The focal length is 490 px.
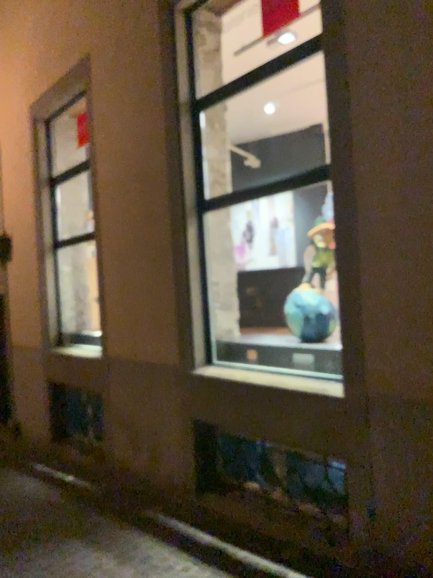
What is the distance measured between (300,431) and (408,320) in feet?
3.48

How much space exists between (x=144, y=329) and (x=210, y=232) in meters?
1.10

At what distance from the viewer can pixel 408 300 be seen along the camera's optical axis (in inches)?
102

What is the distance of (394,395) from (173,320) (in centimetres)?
206

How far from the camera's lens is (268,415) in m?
3.37

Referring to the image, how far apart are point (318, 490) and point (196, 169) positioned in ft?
8.67

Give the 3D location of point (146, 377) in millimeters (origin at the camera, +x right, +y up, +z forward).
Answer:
(-645, -882, 4574)

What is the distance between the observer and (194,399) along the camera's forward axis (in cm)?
404

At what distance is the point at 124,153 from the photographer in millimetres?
4730

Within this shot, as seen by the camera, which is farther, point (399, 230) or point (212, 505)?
point (212, 505)

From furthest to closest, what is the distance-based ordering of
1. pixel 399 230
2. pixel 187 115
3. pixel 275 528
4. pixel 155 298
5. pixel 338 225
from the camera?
pixel 155 298, pixel 187 115, pixel 275 528, pixel 338 225, pixel 399 230

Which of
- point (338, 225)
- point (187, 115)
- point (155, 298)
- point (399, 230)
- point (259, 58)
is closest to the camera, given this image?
point (399, 230)

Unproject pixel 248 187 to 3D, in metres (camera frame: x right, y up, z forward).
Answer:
(0.25, 0.74, 3.81)

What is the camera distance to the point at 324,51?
2.96 metres

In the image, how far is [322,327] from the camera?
142 inches

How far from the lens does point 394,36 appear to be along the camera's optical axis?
261 cm

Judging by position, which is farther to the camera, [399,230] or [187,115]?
[187,115]

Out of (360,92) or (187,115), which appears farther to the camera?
(187,115)

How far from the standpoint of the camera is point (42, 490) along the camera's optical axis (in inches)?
187

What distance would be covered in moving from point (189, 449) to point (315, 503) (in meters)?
1.20

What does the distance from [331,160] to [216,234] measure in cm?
175

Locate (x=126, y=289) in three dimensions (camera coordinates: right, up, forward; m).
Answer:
(-0.88, -0.06, 4.81)

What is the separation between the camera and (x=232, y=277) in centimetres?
472
